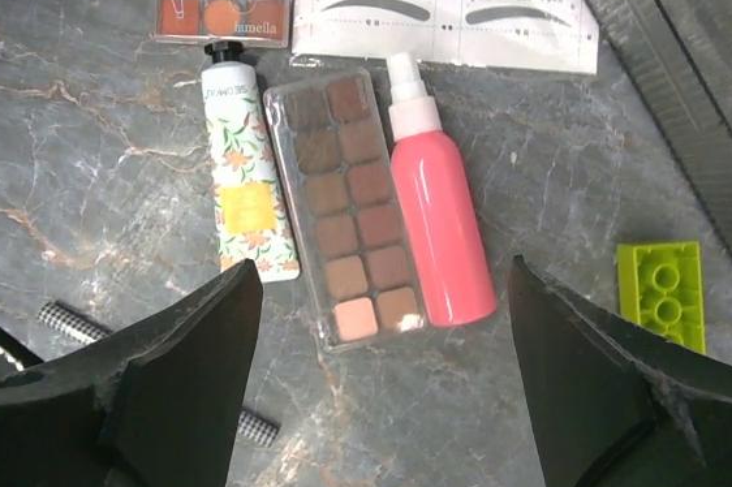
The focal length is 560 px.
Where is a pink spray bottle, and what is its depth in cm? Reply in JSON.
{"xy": [427, 168], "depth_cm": 25.2}
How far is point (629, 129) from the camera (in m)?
0.28
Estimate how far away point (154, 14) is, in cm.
26.9
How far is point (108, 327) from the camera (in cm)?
27.7
